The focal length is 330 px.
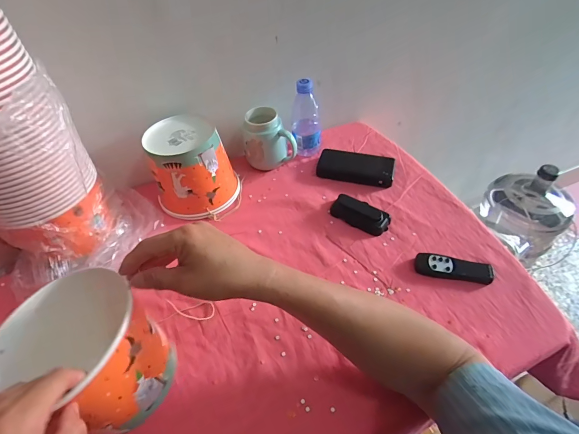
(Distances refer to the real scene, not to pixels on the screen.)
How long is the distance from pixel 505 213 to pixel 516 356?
823mm

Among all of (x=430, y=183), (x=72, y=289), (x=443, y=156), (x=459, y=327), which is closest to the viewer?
(x=72, y=289)

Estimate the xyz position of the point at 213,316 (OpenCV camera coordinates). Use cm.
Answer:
(-11.7, 15.3, 51.1)

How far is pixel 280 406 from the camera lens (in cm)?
42.8

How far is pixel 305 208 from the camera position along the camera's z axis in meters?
0.646

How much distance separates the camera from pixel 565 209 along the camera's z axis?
1.221 m

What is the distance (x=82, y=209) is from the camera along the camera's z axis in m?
0.523

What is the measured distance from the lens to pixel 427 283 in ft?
1.732

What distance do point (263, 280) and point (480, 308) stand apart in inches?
14.12

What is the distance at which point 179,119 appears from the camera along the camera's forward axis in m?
0.633

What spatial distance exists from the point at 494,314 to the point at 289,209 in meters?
0.377

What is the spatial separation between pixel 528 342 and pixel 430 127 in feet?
3.332

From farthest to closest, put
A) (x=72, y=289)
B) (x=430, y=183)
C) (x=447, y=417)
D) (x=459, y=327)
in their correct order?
(x=430, y=183), (x=459, y=327), (x=72, y=289), (x=447, y=417)

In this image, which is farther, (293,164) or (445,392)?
(293,164)

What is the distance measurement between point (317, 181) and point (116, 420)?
1.673 ft

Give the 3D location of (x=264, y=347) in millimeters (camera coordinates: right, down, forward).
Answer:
(-36, 188, 479)

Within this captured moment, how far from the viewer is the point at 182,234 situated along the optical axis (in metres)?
0.339

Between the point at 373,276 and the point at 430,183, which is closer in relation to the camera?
the point at 373,276

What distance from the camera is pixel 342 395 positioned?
0.431 metres

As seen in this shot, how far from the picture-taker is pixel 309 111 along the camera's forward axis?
690mm

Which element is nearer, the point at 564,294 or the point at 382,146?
the point at 382,146

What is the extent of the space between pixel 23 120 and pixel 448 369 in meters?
0.563

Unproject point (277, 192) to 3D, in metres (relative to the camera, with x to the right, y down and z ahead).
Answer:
(-0.025, -0.051, 0.676)
